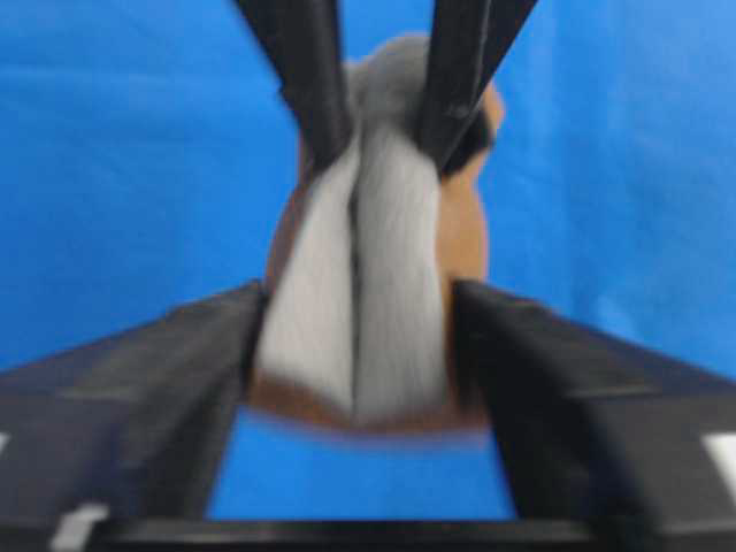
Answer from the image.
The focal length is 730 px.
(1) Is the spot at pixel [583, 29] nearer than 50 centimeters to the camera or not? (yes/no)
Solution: yes
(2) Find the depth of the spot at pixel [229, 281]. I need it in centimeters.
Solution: About 28 centimeters from the camera.
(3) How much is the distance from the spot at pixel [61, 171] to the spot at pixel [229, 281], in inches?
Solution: ~3 inches
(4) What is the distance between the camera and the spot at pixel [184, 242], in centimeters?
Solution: It's 28 centimeters away.
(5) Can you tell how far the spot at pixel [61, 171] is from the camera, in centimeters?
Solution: Approximately 28 centimeters.
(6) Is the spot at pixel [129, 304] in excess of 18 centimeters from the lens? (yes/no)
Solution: yes
